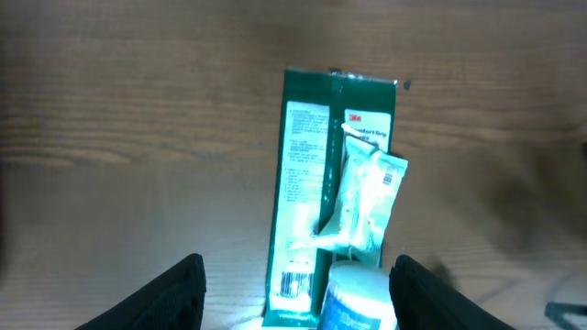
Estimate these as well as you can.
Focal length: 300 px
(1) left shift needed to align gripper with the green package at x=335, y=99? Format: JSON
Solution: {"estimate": false}
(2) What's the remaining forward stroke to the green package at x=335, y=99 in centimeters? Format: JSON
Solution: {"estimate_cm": 28.8}
